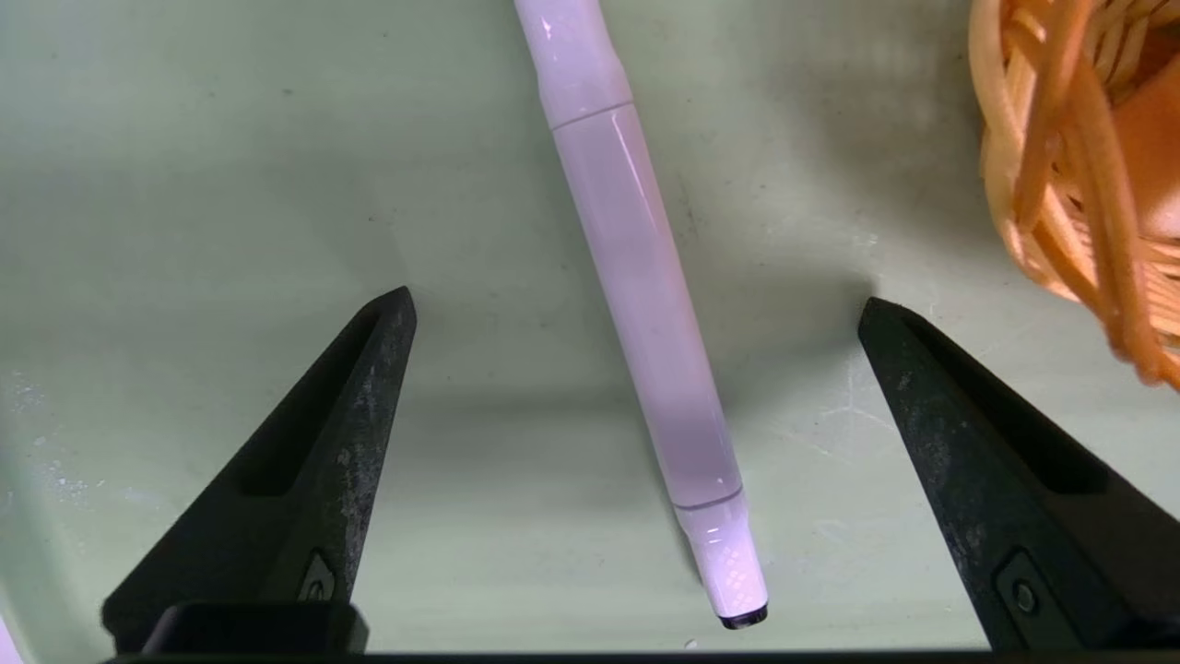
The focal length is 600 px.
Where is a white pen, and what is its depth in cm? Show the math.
Pixel: (646, 305)
Opposite edges: (613, 318), (689, 295)
Apparent size = √((689 - 613)² + (318 - 295)²) = 79 px
Actual size ≈ 1.5 cm
Depth = focal length × actual size / apparent size = 600 × 1.5 / 79 = 11.4 cm
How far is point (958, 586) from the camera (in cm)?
15.2
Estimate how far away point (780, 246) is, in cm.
12.3
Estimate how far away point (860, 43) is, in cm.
11.1
